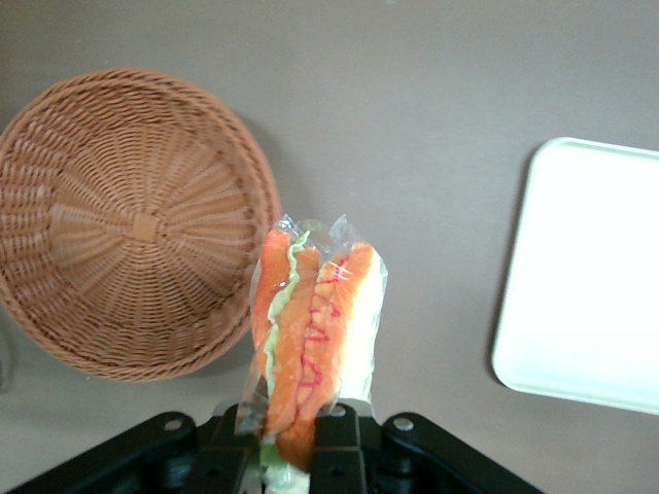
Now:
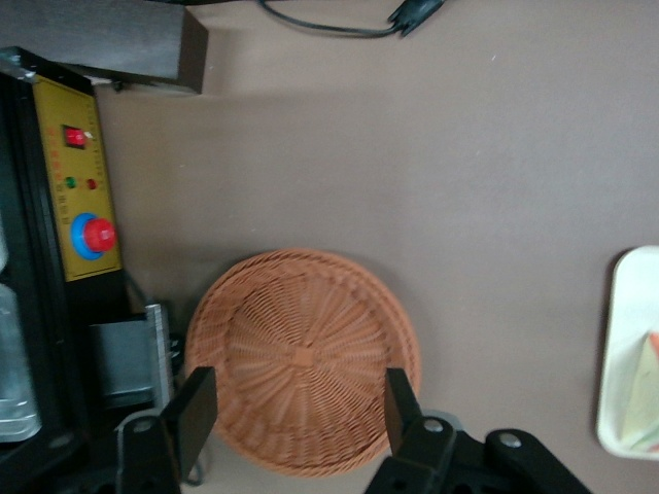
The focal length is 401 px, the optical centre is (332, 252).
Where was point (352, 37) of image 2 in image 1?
out of view
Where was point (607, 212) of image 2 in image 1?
[529, 92]
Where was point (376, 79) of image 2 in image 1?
out of view
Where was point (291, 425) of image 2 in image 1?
[122, 319]
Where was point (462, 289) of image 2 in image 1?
[354, 168]
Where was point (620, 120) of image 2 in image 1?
out of view
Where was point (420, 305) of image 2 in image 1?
[301, 181]
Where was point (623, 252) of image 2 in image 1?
[543, 143]
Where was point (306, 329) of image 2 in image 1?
[152, 192]
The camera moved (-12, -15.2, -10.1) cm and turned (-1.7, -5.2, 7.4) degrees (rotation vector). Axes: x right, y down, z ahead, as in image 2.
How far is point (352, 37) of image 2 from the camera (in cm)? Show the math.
Same point in image 1: out of view, so can't triangulate
Depth by eye ≈ 49.1 cm
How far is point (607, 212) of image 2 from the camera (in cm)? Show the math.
Same point in image 1: (529, 92)
Lens distortion: small
Without the rotation = (529, 92) rotated by (1.7, 5.2, -7.4) degrees = (554, 42)
Shift in y = 42 − 212 = -170 px
Pixels from centre = 42 − 252 = -210 px
Depth = (focal length × move down − pixels from centre × move ahead) ÷ shift = (401 × (-15.2) − (-210) × (-10.1)) ÷ (-170) = (-6095.2 − 2121) ÷ (-170) = -8216.2 ÷ (-170) = 48.3 cm
